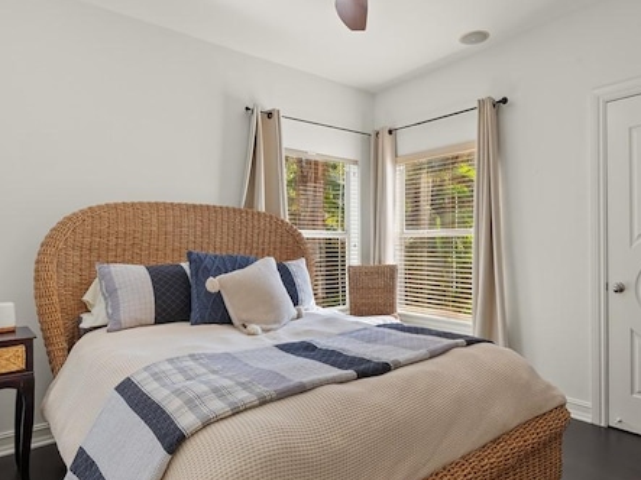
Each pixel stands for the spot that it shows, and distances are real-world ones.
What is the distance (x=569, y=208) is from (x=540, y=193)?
9.7 inches

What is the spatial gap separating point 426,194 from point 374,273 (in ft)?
3.11

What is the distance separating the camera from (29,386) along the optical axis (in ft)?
7.20

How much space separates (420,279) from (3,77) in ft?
11.1

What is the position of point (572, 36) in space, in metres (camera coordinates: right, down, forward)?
(1.73, -1.39, 2.93)

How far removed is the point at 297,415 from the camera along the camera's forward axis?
118 centimetres

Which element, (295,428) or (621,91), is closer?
(295,428)

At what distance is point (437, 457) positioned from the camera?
1.36m

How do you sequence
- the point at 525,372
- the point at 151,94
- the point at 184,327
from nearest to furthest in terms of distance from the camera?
the point at 525,372 < the point at 184,327 < the point at 151,94

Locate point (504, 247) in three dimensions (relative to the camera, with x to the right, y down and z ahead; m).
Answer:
(1.42, 0.06, 3.28)

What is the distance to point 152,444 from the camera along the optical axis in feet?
3.76

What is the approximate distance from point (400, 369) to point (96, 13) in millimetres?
3015

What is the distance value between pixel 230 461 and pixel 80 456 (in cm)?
72

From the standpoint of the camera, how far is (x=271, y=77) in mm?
3834

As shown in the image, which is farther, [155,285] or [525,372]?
[155,285]

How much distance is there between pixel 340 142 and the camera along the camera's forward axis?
428 centimetres

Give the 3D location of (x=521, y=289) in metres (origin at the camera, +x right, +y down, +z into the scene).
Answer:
(1.54, 0.38, 3.22)

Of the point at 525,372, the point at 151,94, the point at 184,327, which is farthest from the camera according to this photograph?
the point at 151,94

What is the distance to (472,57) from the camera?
3.58m

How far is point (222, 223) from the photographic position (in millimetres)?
3295

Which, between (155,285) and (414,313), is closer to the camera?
(155,285)

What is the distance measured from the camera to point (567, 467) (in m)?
2.19

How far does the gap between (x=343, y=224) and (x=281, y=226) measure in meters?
1.00
